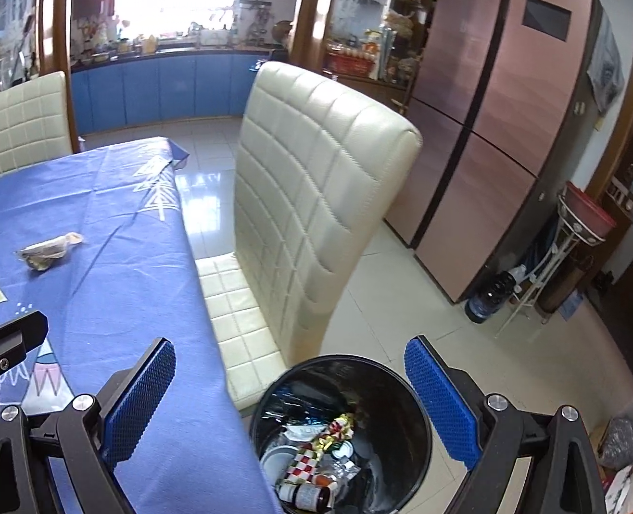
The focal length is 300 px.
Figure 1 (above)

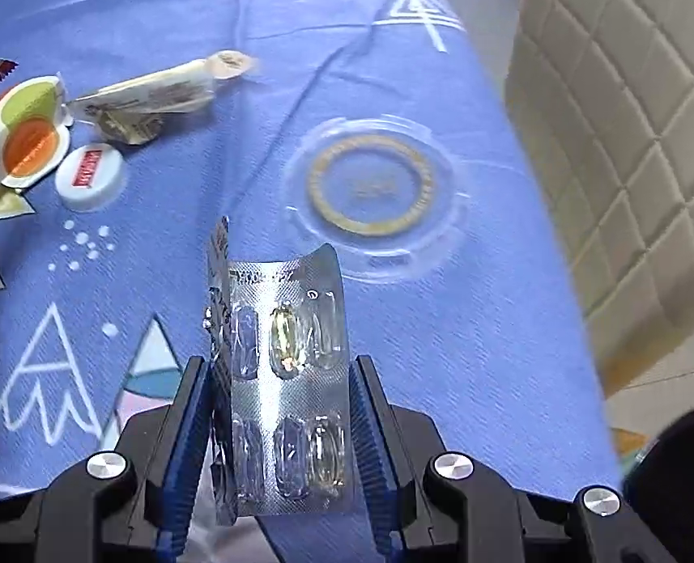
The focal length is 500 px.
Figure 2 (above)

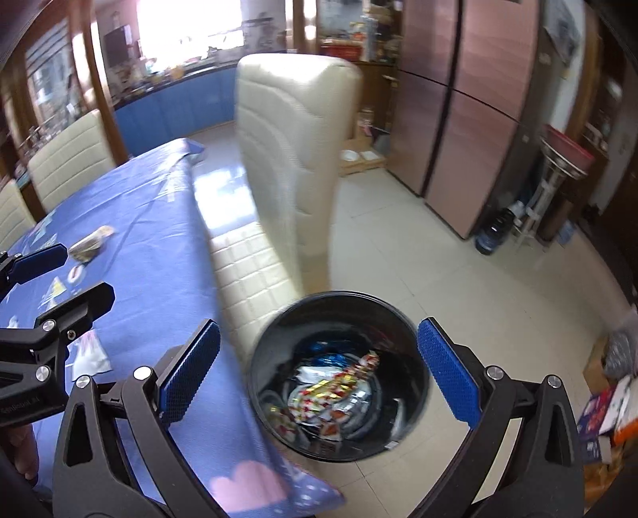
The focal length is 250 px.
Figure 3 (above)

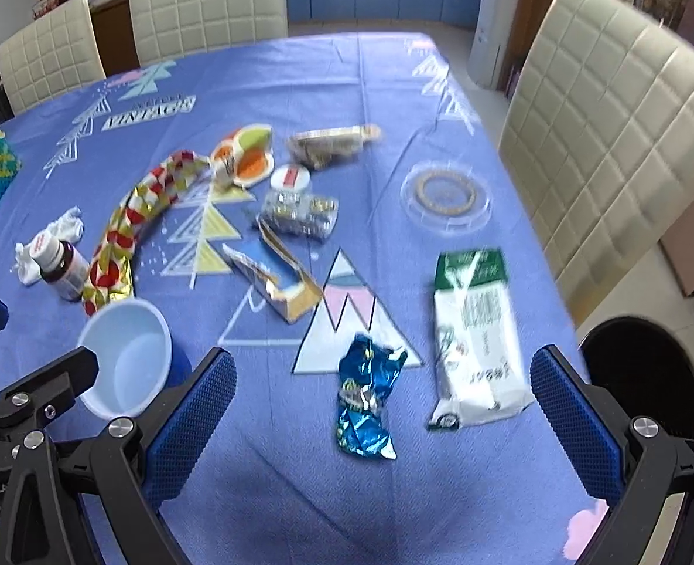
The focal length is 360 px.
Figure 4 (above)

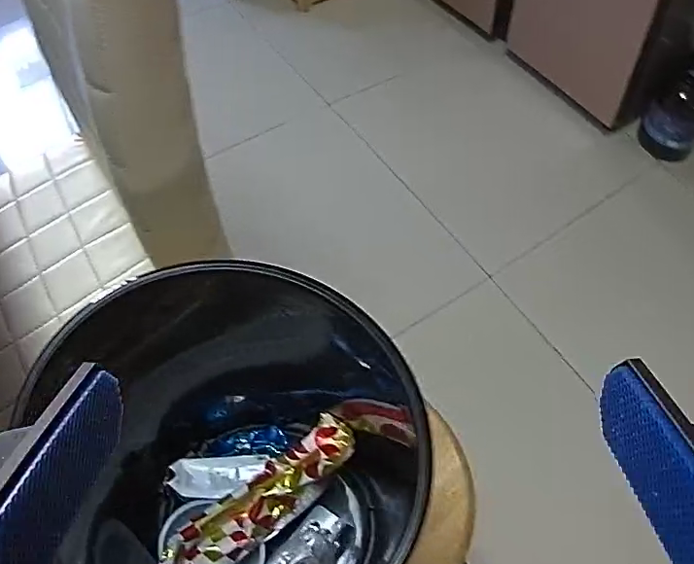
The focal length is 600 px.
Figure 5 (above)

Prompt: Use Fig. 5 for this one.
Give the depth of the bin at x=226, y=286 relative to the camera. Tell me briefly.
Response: 350 mm.

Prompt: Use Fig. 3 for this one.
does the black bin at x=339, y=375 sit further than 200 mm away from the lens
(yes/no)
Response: Yes.

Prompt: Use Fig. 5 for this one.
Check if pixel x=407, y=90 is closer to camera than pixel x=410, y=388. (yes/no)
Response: No.

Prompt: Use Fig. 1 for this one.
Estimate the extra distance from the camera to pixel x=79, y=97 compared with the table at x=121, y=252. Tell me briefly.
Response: Roughly 1567 mm.

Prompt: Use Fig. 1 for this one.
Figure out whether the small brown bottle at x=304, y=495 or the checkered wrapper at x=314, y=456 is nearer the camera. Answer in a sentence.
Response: I'd say the small brown bottle.

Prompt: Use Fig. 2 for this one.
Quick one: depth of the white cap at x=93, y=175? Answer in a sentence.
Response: Its depth is about 229 mm.

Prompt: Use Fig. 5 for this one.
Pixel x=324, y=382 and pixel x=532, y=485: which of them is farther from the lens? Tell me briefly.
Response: Looks like pixel x=532, y=485.

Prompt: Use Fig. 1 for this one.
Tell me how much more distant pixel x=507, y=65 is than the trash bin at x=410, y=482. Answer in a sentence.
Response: That's about 586 mm.

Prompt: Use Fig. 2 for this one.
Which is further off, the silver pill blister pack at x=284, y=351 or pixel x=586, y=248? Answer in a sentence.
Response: The farther one is pixel x=586, y=248.

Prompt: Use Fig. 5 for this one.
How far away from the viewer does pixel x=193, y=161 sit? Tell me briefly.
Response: About 399 mm from the camera.

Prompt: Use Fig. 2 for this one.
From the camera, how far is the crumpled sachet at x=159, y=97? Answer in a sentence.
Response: The crumpled sachet at x=159, y=97 sits about 225 mm away.

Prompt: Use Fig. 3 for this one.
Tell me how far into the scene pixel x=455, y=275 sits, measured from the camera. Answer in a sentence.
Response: I'd estimate 1158 mm.

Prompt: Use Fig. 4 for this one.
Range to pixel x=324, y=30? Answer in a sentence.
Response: It's about 2443 mm away.

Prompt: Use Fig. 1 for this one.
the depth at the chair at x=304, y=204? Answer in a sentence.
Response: It's roughly 399 mm from the lens.

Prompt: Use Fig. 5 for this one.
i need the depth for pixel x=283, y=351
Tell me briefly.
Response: About 408 mm from the camera.

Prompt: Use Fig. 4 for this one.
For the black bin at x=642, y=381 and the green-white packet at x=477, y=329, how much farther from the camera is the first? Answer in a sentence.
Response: It's 135 mm deeper.

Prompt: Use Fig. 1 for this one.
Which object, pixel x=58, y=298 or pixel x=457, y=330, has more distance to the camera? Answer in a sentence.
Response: It's pixel x=457, y=330.

